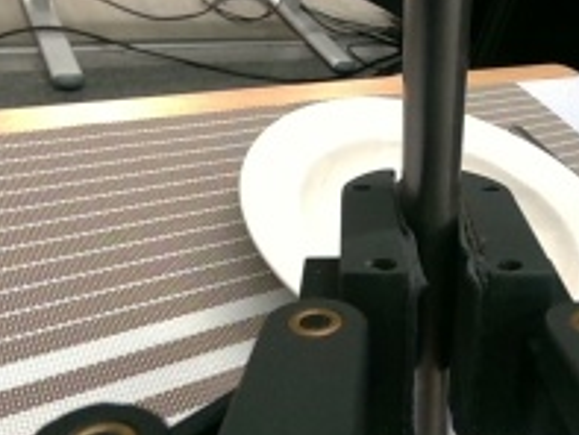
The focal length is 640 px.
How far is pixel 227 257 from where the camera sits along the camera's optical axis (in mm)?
316

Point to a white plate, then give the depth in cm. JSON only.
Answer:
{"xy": [318, 189], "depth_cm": 33.7}

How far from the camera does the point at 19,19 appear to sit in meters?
1.732

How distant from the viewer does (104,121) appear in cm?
39.3

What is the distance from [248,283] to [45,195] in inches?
4.35

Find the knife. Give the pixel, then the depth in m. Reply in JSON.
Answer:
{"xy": [433, 107], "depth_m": 0.088}

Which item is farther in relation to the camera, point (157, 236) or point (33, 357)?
point (157, 236)

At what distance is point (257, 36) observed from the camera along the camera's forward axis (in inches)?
74.93

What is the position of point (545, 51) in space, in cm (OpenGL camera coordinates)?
(61.2, 39.9, -146.9)

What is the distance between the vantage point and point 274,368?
0.216 ft

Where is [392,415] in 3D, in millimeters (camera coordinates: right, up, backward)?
(13, -26, -81)

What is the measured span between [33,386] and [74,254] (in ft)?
0.234

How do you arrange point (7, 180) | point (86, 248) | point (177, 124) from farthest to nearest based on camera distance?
point (177, 124) → point (7, 180) → point (86, 248)

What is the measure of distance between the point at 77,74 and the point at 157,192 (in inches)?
50.73

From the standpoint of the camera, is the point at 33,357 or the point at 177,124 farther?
the point at 177,124

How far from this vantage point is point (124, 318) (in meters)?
0.280

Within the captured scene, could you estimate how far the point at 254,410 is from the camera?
0.199ft

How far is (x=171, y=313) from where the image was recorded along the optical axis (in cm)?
28.5

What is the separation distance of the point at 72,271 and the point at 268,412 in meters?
0.253
